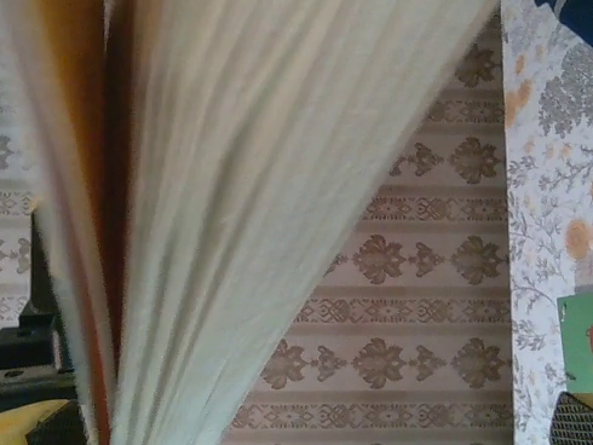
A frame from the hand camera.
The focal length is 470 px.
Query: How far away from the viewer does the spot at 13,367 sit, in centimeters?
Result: The camera is 18.3 centimeters from the spot at 13,367.
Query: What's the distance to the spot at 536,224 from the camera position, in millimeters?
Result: Depth: 520 millimeters.
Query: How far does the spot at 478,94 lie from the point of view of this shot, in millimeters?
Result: 675 millimeters or so.
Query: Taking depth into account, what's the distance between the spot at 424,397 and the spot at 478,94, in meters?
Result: The distance is about 0.433 meters.
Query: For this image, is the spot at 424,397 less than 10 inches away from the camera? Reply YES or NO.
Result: NO
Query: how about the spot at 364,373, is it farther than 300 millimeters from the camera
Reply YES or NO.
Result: YES
